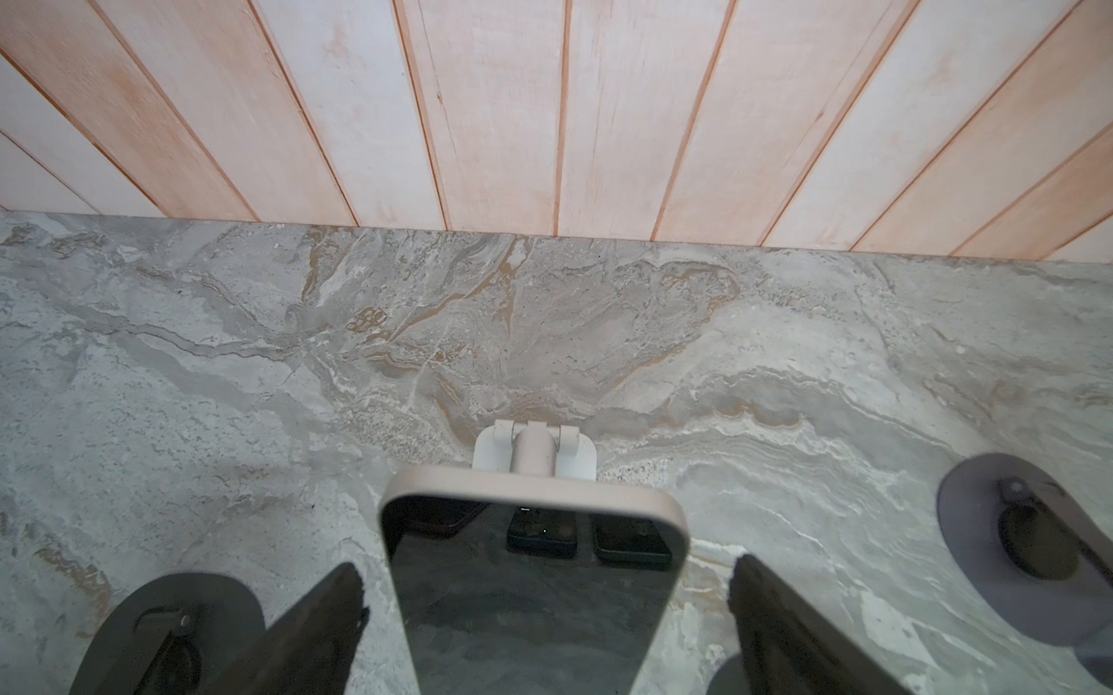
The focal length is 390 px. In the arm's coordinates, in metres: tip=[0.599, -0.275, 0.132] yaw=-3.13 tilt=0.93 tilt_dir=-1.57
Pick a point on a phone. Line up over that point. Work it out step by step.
Phone: at (542, 529)
Spot straight below the gripper: (541, 585)
Offset right in the image ≈ 0.000 m
Offset up in the image ≈ 0.010 m
Image right, in the arm's axes = (cos(yaw), sin(yaw)) = (cos(-3.13), sin(-3.13)) = (-1.000, -0.012)
Image up, in the arm's axes = (-sin(yaw), cos(yaw)) = (0.012, -1.000)
Move = offset right · image right + offset up · image up = 0.000 · (-1.000, -0.012) + 0.010 · (0.012, -1.000) = (0.000, -0.010) m
Target = tip + move = (0.599, -0.275) + (0.000, -0.010) = (0.599, -0.285) m
Length of the move = √(0.000² + (-0.010)²) = 0.010 m
Already lined up (within 0.02 m)? 0.010 < 0.02, so yes
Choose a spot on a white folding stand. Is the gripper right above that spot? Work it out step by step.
White folding stand: at (570, 452)
Spot straight below the gripper: (541, 585)
Offset right in the image ≈ 0.018 m
Offset up in the image ≈ 0.056 m
Image right, in the arm's axes = (cos(yaw), sin(yaw)) = (cos(-3.13), sin(-3.13)) = (-1.000, -0.012)
Image up, in the arm's axes = (-sin(yaw), cos(yaw)) = (0.012, -1.000)
Move = offset right · image right + offset up · image up = 0.018 · (-1.000, -0.012) + 0.056 · (0.012, -1.000) = (-0.017, -0.056) m
Target = tip + move = (0.599, -0.275) + (-0.017, -0.056) = (0.582, -0.331) m
Length of the move = √((-0.017)² + (-0.056)²) = 0.059 m
Lined up (within 0.02 m)? 0.059 ≥ 0.02, so no
